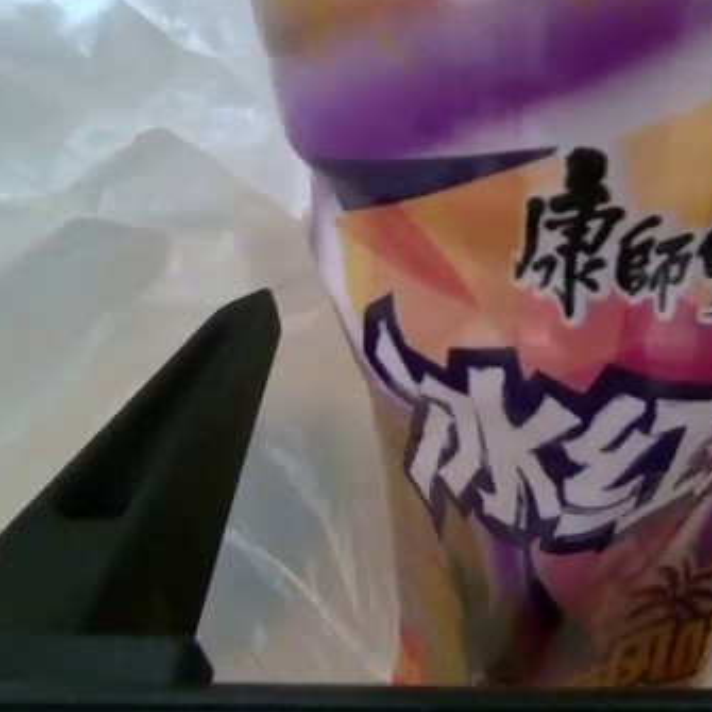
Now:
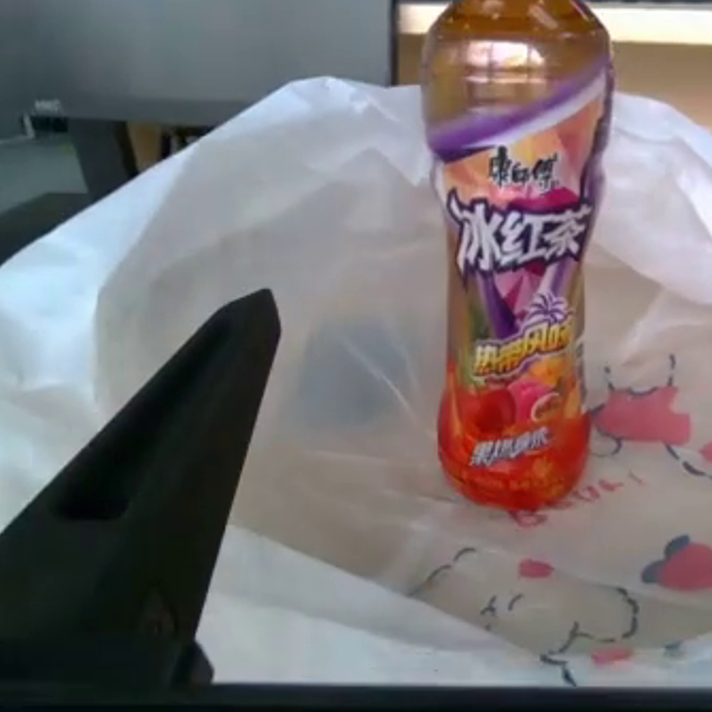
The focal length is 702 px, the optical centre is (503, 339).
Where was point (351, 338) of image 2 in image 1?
hidden
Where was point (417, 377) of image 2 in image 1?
[346, 557]
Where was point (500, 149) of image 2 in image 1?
[577, 166]
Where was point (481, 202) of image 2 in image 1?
[492, 365]
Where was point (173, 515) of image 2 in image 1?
on the gripper
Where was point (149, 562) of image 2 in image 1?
on the gripper
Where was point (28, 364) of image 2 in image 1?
out of view
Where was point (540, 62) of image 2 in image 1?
out of view
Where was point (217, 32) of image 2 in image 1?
out of view
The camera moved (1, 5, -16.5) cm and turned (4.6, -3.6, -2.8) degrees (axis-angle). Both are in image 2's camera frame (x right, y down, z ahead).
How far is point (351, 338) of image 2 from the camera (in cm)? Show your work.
Match in image 1: hidden, so can't triangulate
Estimated depth: about 32.6 cm
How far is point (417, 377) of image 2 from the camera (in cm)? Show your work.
Match in image 1: (346, 557)
Lens distortion: small
Corrected for the turn = (346, 557) rotated by (-4.6, 3.6, 2.8) degrees = (376, 610)
Parallax in y = 610 - 377 = 233 px
Pixels from centre = 610 - 339 = 271 px
Depth = (focal length * move down - pixels from centre * move ahead) / parallax = (702 * 5 - 271 * (-16.5)) / 233 = (3510 - (-4471.5)) / 233 = 7981.5 / 233 = 34.3 cm
